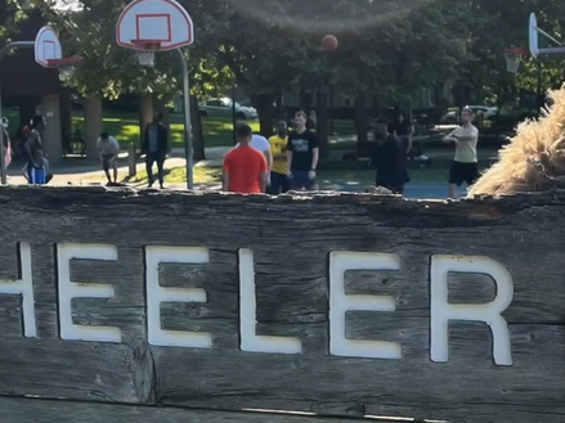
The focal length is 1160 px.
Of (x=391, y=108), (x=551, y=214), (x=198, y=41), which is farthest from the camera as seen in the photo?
(x=391, y=108)

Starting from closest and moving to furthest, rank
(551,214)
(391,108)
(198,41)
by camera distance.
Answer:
(551,214) < (198,41) < (391,108)

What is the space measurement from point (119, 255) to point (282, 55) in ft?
86.3

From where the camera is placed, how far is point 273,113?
31614 mm

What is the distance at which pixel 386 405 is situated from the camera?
6.55 ft

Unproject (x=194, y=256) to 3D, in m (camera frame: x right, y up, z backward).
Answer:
(-0.16, -0.08, -2.10)

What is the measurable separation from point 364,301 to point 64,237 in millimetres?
582

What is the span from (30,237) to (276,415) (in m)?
0.57

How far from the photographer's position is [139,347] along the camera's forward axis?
2.14 metres

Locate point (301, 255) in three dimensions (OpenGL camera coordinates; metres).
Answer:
(0.03, -0.08, -2.03)

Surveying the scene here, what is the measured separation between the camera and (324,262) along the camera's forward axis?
2017mm

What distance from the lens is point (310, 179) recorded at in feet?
57.6

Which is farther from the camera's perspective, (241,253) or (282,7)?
(282,7)

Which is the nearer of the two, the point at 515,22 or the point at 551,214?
the point at 551,214

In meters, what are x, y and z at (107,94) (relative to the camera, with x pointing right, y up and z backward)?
(-4.78, 3.20, -31.92)

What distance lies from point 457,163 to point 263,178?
4100mm

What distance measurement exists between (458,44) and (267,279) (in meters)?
27.3

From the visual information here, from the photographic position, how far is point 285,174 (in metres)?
16.7

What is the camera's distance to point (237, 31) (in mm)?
27967

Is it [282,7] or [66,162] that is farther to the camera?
[66,162]

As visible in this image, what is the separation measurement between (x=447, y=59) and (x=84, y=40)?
9.04m

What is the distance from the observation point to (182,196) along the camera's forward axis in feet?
6.95

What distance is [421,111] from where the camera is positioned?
37814 mm
